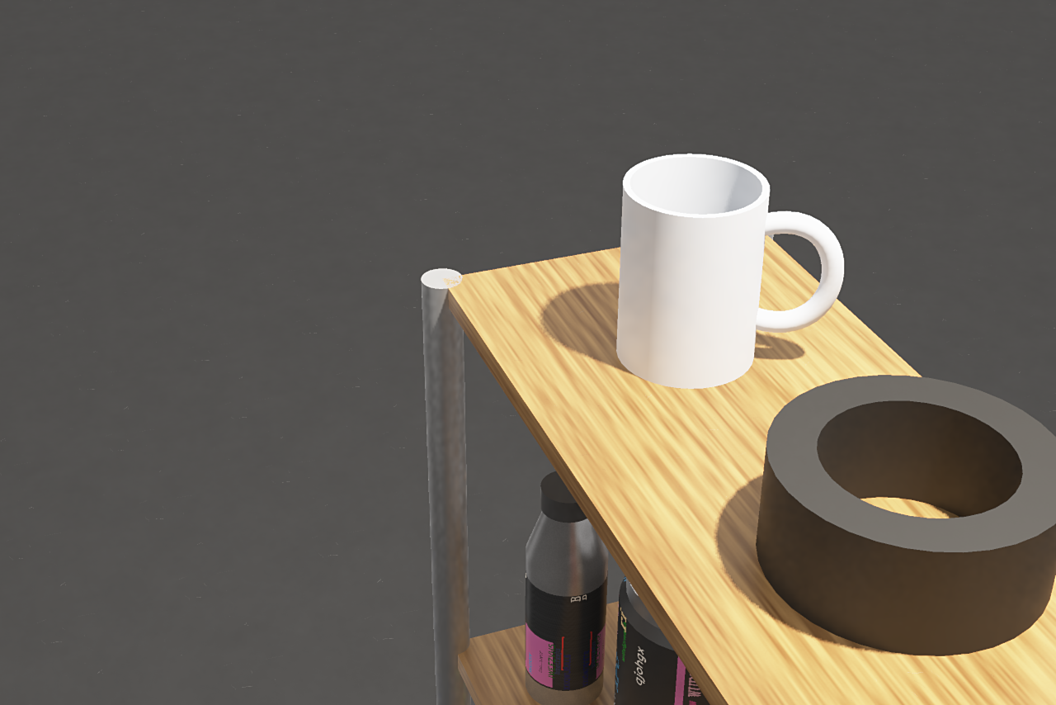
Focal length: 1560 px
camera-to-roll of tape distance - 544 mm
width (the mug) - 101 mm
